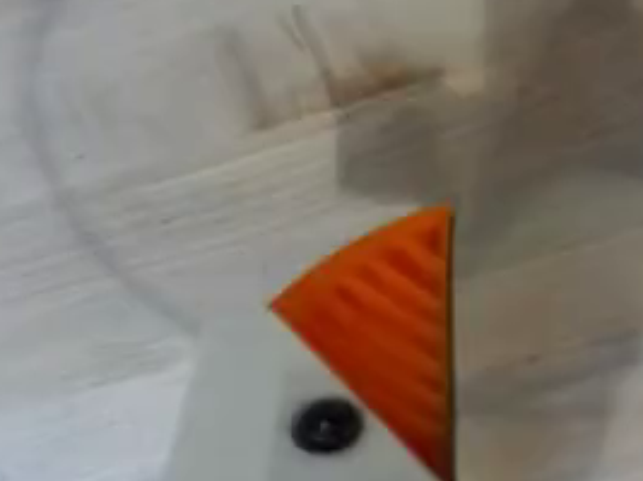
depth reading for pixel <215, 292> = 401 mm
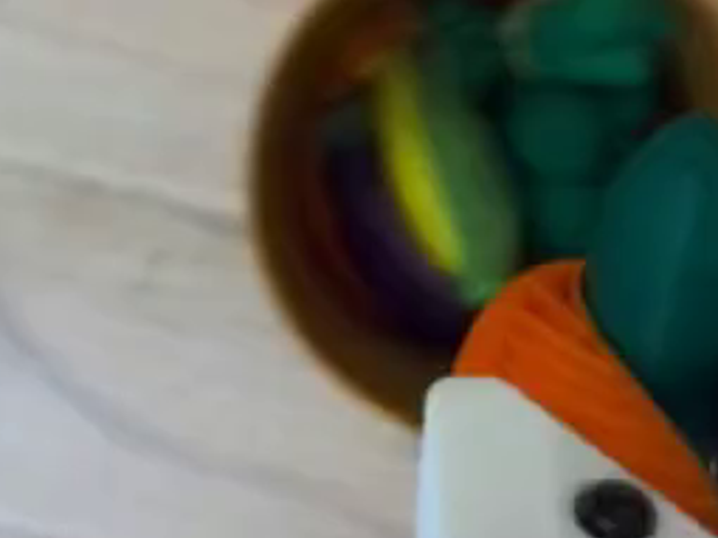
depth reading for pixel <412, 454> = 367 mm
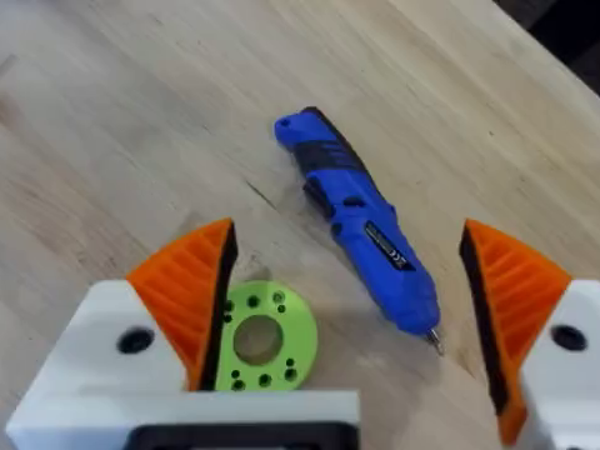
depth reading for the green disc near <259, 340> = 358 mm
